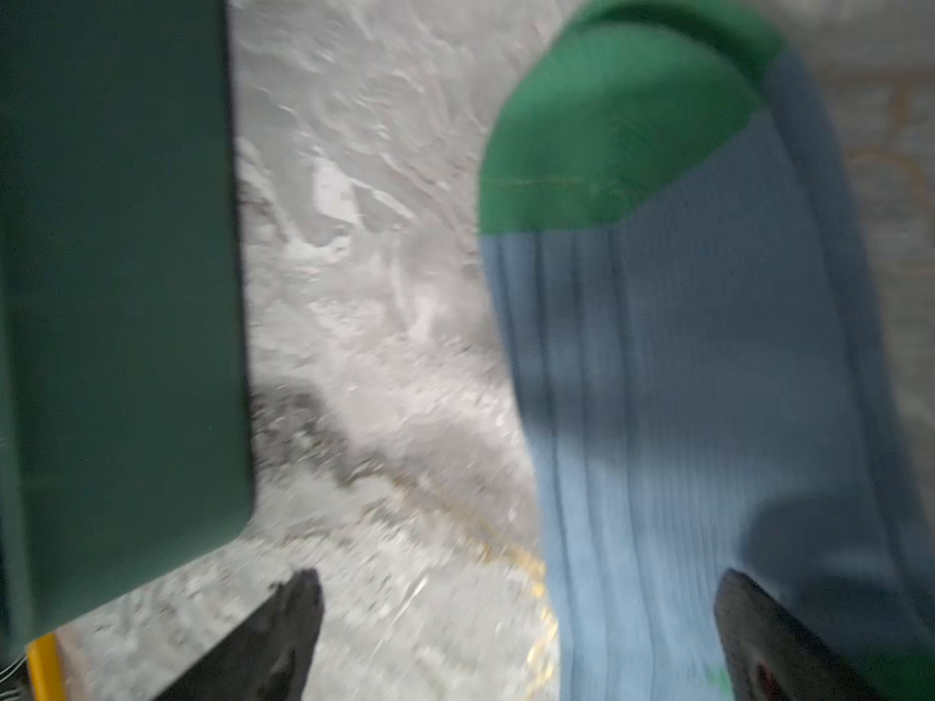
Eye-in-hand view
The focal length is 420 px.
Prompt: How far apart sideways are the gripper tips and the green divided tray near (100, 435), and in what direction? Round it.
Response: Left 16 cm

Prompt: Along the approach vector, what's the offset from the TCP to the green divided tray near (100, 435)? Round it.
Response: About 7 cm

